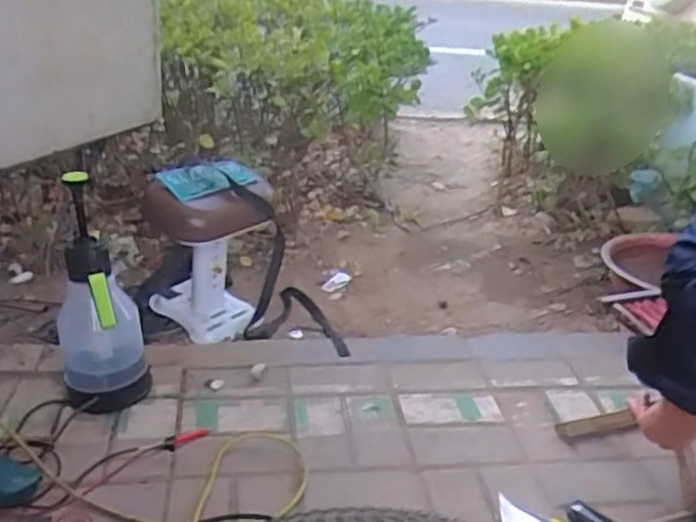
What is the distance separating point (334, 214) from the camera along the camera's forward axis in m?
2.033

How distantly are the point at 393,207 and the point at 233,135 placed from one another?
807 mm

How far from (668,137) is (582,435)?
1028mm

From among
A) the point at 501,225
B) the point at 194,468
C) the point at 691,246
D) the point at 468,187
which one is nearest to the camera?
the point at 691,246

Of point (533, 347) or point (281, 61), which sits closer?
point (533, 347)

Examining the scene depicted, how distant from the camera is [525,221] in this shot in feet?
6.746

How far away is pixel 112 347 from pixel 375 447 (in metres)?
0.475

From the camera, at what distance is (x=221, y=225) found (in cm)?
127.6

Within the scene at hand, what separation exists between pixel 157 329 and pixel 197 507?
0.547 m

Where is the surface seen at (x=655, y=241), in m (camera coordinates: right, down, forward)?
(0.767, -0.049, 1.692)

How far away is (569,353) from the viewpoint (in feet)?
4.721

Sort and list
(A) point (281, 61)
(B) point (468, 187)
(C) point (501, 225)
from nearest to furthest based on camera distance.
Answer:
(A) point (281, 61) → (C) point (501, 225) → (B) point (468, 187)

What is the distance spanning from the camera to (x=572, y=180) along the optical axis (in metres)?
2.085

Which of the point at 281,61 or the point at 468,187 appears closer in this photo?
the point at 281,61

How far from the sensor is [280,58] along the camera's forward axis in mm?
1721

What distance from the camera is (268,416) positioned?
1198 mm

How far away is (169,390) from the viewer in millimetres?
1237

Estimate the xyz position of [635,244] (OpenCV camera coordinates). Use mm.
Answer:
(721, -42, 1697)

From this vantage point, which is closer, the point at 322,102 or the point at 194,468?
the point at 194,468

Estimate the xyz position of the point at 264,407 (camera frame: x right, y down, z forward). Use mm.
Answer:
(-149, 262, 1222)

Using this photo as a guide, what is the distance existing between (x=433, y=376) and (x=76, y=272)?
0.671 m

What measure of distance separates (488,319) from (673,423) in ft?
2.028

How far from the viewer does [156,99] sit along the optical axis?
63.59 inches
